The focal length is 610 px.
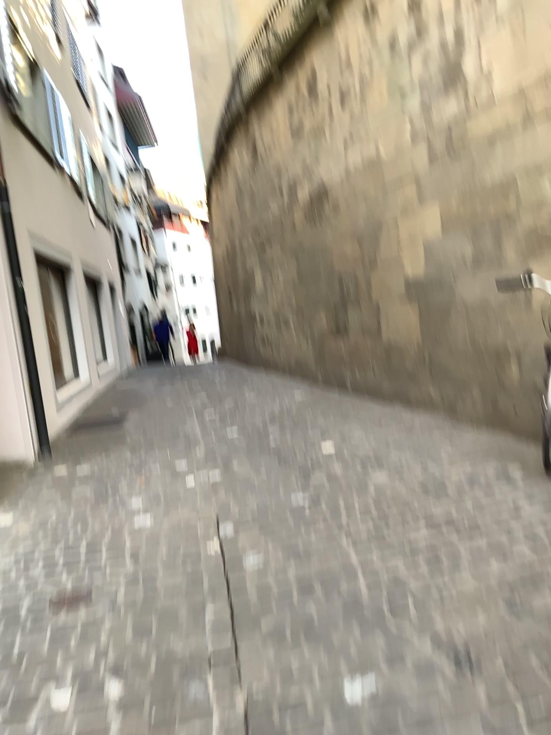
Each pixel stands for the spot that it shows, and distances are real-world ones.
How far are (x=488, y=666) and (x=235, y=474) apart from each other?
294 cm

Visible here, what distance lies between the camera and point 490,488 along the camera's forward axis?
384cm

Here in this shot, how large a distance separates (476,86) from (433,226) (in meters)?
1.06

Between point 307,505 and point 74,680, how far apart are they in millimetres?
2003

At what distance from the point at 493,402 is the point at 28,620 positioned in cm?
332

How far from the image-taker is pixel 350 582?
9.27 ft

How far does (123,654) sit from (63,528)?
66.3 inches

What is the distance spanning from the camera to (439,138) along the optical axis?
15.7ft

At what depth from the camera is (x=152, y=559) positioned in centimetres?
330

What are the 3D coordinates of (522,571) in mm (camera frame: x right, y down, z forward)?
(1109, 947, 2723)

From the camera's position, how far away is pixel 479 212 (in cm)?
438

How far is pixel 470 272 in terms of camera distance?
452cm

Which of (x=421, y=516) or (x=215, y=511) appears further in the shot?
(x=215, y=511)

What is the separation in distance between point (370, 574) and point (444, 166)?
10.6 ft

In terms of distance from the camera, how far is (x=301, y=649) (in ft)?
7.60

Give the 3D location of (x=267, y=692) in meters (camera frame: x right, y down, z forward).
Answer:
(-0.02, 1.13, 2.07)

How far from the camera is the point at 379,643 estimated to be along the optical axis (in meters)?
2.29

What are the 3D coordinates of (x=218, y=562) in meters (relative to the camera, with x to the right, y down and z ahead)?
(-0.30, 1.07, 3.21)

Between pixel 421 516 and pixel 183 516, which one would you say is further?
pixel 183 516

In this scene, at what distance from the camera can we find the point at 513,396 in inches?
167
